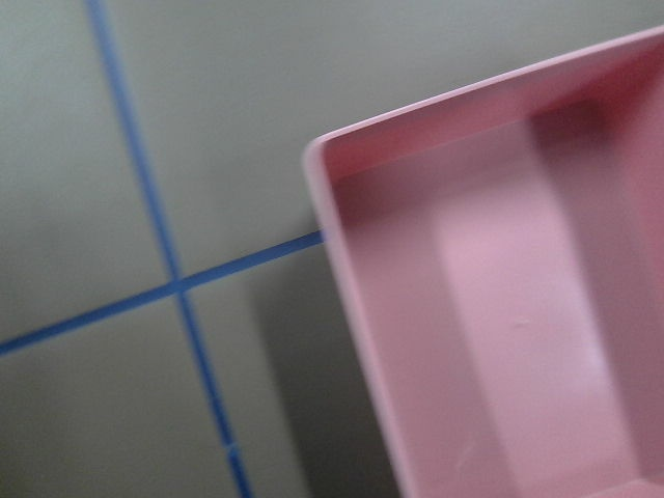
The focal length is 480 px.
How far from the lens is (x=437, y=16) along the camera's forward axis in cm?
41.4

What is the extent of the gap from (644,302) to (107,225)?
17.81 inches

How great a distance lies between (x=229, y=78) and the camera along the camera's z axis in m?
0.415

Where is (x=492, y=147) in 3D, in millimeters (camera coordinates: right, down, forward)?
(133, -86, 401)

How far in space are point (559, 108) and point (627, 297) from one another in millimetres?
166

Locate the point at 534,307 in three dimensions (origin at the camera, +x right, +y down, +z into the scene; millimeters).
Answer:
(165, 46, 394)

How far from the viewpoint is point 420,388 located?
0.392 metres

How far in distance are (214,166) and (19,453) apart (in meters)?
0.293

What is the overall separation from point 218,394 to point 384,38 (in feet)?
1.092

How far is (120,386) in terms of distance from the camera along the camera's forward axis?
0.405 m

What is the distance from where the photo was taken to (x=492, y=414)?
39.0cm

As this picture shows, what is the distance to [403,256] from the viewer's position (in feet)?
1.304

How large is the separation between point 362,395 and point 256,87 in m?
0.276

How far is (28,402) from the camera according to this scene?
1.331 feet

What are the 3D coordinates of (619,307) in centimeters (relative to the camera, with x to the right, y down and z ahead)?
(23.5, 4.6, 39.4)

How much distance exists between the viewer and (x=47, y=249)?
16.18 inches

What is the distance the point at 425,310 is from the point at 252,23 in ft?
0.940

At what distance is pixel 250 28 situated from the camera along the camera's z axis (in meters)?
0.417
